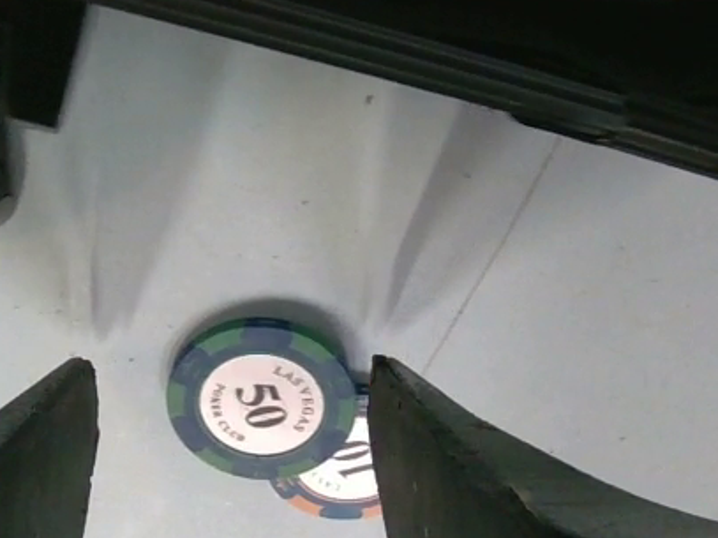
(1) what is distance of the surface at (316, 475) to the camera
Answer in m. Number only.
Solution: 0.175
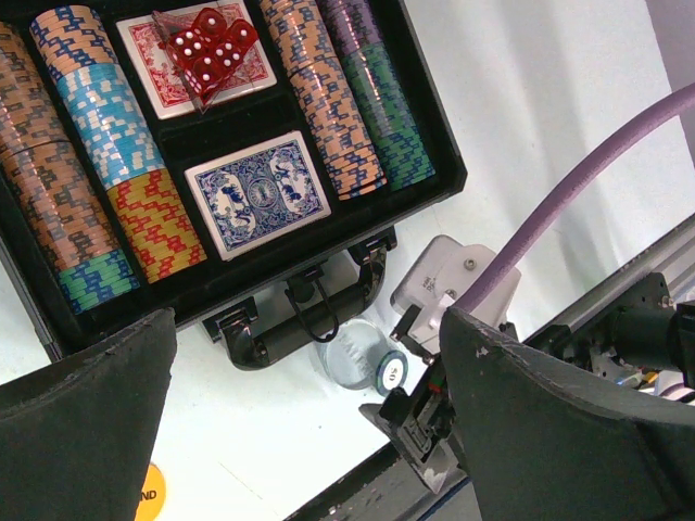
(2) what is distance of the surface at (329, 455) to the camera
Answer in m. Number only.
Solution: 0.369
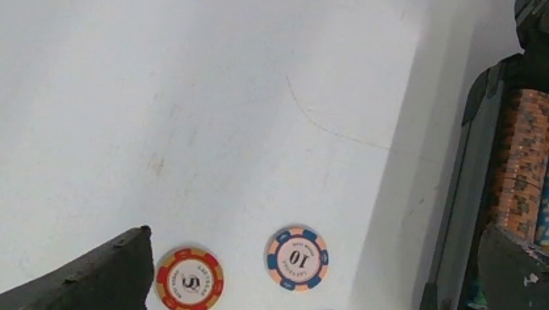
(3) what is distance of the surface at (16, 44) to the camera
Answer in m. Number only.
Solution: 0.364
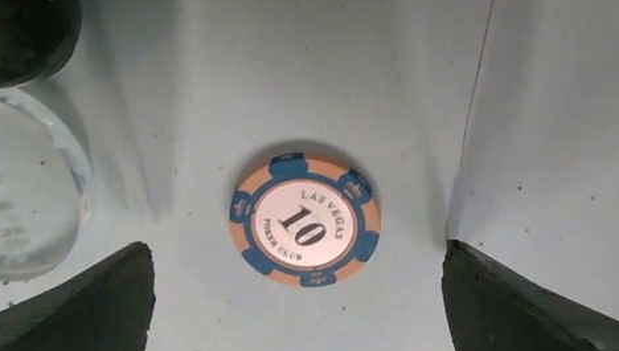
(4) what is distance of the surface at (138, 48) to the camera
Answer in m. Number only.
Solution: 0.136
